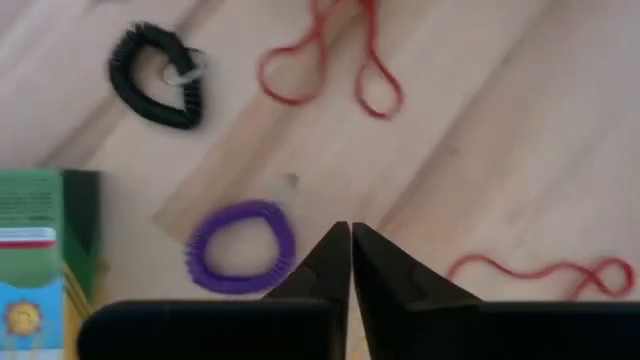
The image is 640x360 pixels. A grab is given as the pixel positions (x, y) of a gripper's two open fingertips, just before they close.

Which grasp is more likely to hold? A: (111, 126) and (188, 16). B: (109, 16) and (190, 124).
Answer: A

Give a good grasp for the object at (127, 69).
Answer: [[119, 128], [205, 32]]

